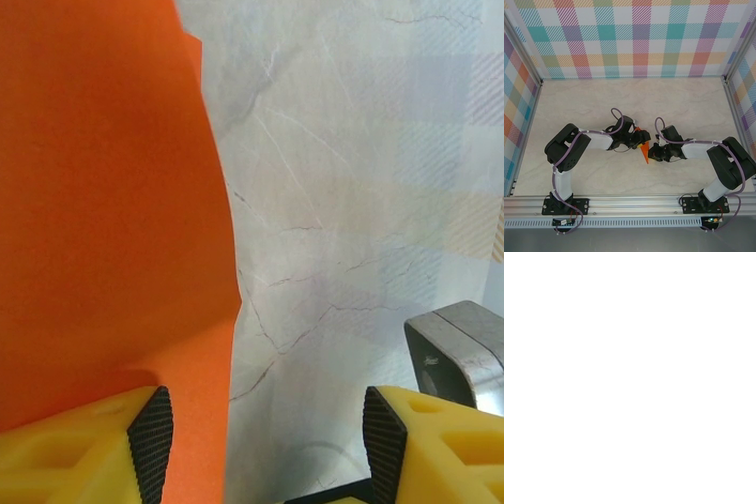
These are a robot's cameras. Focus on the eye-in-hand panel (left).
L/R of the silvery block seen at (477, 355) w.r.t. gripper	right
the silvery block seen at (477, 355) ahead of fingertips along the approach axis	1.7 cm
